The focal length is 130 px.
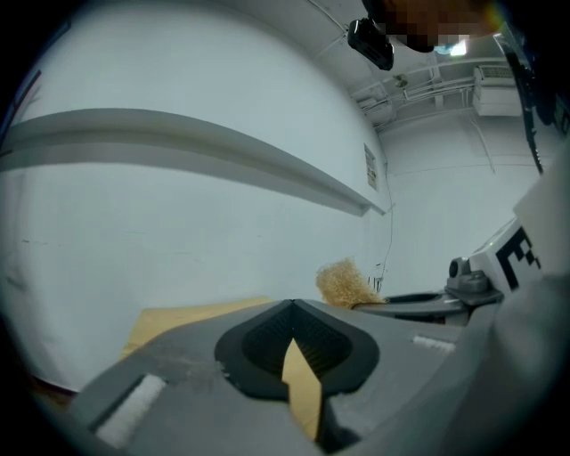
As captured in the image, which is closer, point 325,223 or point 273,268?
point 273,268

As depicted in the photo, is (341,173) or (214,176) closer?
(214,176)

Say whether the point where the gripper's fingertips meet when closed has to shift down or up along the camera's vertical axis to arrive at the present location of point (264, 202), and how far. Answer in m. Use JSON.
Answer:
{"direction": "up", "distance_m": 0.204}

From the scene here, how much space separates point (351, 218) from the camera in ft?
4.25

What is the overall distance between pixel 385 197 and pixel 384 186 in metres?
0.16

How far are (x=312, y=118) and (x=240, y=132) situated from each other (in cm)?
57.2

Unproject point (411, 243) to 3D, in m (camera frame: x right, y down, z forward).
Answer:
(1.694, 0.178, 1.458)

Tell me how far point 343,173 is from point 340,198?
0.934 ft

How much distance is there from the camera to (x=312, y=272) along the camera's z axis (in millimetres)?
929

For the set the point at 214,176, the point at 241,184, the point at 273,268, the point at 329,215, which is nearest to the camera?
the point at 214,176

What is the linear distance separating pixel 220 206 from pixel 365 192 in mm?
1279

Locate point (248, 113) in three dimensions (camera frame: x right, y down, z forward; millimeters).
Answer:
(-173, -517, 469)

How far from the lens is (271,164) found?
711mm

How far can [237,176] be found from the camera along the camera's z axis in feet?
1.99

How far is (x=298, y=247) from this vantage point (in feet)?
2.80

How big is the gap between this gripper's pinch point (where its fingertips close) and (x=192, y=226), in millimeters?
563

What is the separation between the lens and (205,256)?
526 mm

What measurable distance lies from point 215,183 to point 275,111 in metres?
0.48

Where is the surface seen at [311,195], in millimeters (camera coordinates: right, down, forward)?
(169, -249, 924)

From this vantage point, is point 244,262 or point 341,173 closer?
point 244,262

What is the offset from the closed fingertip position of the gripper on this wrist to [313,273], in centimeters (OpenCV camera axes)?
(17.7, 25.9, 82.6)

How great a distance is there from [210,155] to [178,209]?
284 millimetres

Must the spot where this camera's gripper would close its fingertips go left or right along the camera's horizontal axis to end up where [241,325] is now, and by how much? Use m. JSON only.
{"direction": "left", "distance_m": 0.034}

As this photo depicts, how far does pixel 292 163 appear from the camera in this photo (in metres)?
0.70

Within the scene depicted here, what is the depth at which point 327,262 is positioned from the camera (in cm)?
103.9

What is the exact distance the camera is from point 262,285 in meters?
0.69

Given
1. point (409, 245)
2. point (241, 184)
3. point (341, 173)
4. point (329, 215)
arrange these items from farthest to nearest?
point (409, 245), point (329, 215), point (341, 173), point (241, 184)
